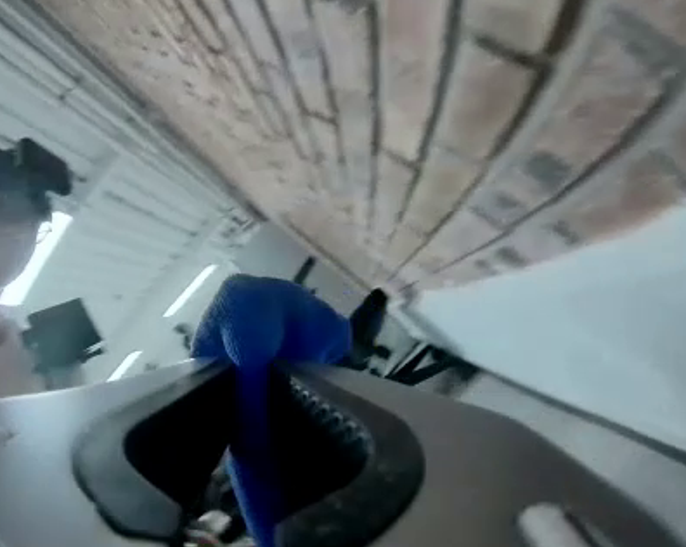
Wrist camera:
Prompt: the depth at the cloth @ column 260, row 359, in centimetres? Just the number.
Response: 10.4

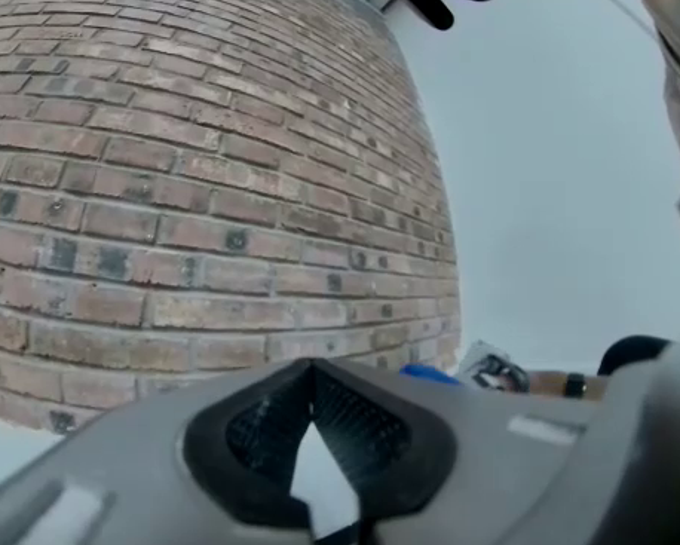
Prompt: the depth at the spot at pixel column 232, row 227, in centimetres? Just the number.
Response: 31.8

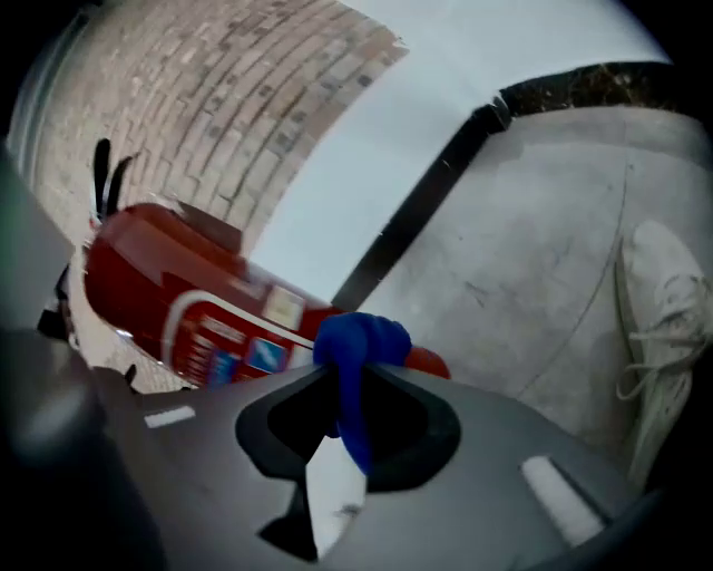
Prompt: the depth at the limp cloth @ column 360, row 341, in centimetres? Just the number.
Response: 10.3

